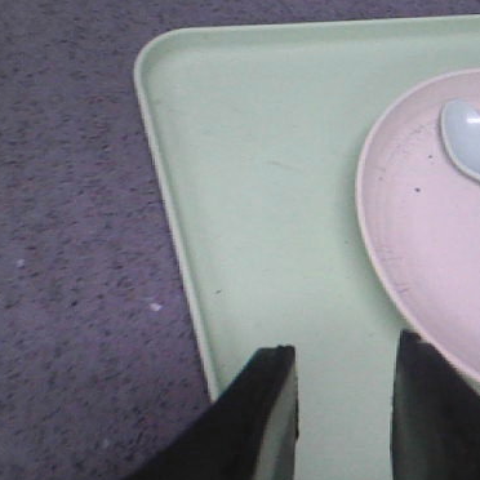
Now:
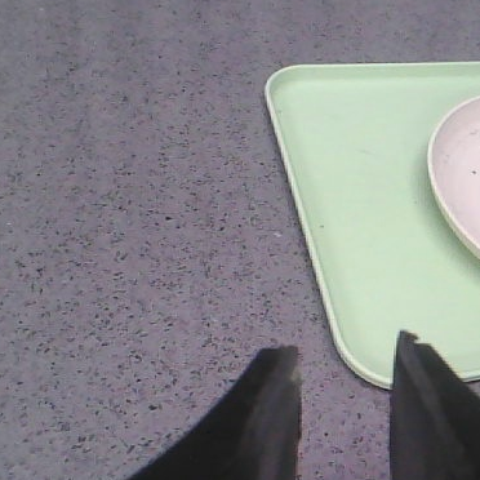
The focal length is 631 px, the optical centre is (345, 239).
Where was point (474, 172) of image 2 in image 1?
[417, 190]
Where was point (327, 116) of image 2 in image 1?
[226, 107]
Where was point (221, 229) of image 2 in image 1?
[72, 304]
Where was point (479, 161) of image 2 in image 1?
[426, 172]
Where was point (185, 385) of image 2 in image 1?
out of view
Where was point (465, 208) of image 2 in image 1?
[407, 247]
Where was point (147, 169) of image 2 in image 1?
out of view
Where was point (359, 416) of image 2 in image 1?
out of view
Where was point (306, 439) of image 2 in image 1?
out of view
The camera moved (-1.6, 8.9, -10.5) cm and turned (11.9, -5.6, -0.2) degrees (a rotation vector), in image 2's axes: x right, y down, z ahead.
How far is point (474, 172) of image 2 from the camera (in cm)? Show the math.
In image 1: (417, 190)
Lens distortion: small
Corrected for the turn = (417, 190) rotated by (-11.9, 5.6, 0.2) degrees = (481, 322)
Shift in y = 322 − 172 = 150 px
Pixels from centre = 322 − 239 = 83 px
Depth = (focal length × move down − pixels from centre × move ahead) / shift = (631 × 8.9 − 83 × (-10.5)) / 150 = (5615.9 − (-871.5)) / 150 = 6487.4 / 150 = 43.2 cm
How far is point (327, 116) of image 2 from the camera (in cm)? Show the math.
In image 1: (226, 107)
Lens distortion: small
Corrected for the turn = (226, 107) rotated by (-11.9, 5.6, 0.2) degrees = (291, 241)
Shift in y = 241 − 116 = 125 px
Pixels from centre = 241 − 239 = 2 px
Depth = (focal length × move down − pixels from centre × move ahead) / shift = (631 × 8.9 − 2 × (-10.5)) / 125 = (5615.9 − (-21)) / 125 = 5636.9 / 125 = 45.1 cm
